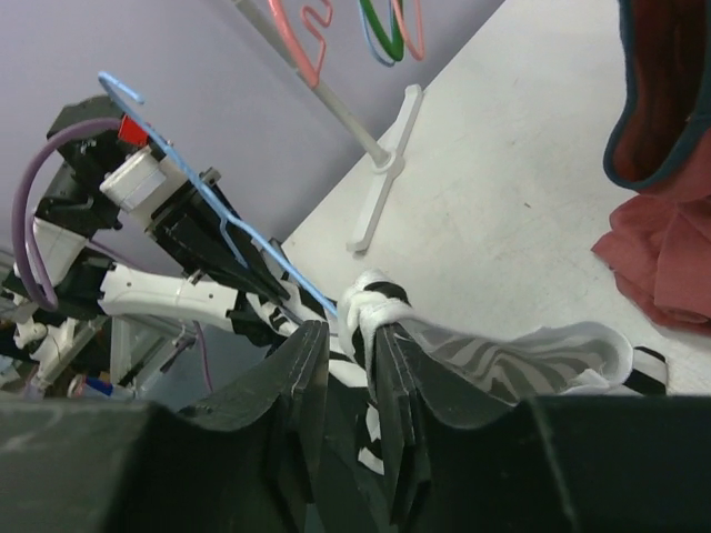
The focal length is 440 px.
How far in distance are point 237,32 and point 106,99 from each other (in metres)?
0.41

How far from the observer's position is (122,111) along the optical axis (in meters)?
0.35

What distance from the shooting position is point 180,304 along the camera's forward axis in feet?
2.08

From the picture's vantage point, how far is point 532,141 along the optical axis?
639 mm

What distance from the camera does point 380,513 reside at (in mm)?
514

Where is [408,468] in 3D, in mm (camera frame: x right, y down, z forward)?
(11, 41, 87)

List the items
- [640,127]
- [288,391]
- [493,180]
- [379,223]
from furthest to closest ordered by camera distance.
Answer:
1. [379,223]
2. [493,180]
3. [640,127]
4. [288,391]

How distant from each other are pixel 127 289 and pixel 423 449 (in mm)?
652

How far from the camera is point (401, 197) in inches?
30.08

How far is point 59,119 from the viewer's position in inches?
14.42

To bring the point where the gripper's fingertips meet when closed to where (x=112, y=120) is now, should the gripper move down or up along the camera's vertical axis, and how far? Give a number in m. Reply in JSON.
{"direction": "up", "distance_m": 0.134}

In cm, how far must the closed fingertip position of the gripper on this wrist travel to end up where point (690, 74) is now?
33.5

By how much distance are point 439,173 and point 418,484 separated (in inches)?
27.43

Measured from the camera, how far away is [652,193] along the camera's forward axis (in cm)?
35.9

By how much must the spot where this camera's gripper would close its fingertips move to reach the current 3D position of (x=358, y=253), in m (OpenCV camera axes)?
(0.012, -0.038, 0.617)

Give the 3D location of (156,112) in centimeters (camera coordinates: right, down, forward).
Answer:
(-33.1, -25.6, 72.9)

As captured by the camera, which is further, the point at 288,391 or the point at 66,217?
the point at 66,217

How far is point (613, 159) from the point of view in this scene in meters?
0.36

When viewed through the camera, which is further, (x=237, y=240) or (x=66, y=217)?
(x=66, y=217)

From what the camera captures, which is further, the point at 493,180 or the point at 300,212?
the point at 300,212

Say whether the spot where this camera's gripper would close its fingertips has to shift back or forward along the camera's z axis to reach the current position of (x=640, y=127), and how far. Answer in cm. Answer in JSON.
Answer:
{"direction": "forward", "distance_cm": 19.5}

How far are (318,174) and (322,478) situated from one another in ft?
1.90

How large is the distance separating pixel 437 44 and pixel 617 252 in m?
0.60

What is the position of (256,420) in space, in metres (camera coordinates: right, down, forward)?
(-0.013, 0.022, 0.060)

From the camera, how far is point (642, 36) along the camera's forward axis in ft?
0.94

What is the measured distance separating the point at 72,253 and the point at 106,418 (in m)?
0.57

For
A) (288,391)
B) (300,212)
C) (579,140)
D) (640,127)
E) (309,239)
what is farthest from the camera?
(300,212)
